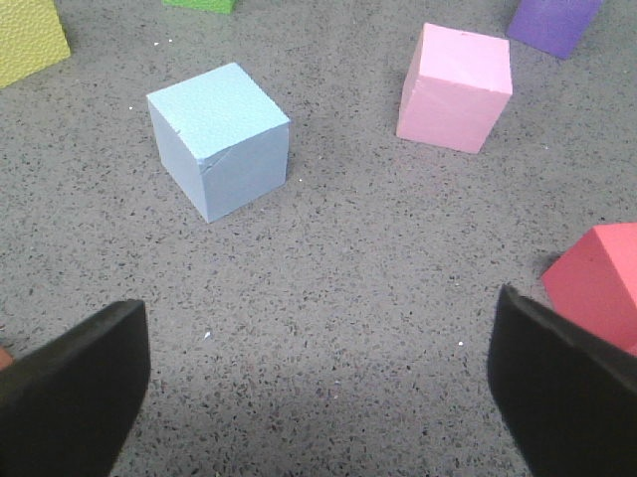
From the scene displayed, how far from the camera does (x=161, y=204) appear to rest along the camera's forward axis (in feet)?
1.019

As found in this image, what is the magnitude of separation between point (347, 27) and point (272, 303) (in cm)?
27.8

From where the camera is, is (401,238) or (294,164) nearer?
(401,238)

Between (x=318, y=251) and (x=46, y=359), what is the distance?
234 mm

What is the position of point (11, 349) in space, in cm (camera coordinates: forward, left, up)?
(25.0, 15.7, -6.8)

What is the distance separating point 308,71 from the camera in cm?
40.1

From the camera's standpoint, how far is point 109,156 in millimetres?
327

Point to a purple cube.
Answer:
(552, 22)

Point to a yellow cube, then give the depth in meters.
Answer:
[29,41], 0.345 meters

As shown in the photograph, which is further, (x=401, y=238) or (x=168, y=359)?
(x=401, y=238)

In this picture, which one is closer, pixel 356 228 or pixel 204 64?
pixel 356 228

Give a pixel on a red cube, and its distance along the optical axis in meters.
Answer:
(597,283), 0.263 meters

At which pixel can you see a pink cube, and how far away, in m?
(457,88), 0.323 m

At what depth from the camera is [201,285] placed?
0.282 meters

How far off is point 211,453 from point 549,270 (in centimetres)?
22.0

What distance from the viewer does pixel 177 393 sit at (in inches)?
9.73

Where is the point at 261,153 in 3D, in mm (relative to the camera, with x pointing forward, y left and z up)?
(288, 34, 37)

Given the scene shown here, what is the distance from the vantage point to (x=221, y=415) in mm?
243

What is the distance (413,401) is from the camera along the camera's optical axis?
258 mm

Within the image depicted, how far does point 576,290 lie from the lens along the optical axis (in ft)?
0.914

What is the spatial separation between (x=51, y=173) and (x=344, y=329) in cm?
21.0
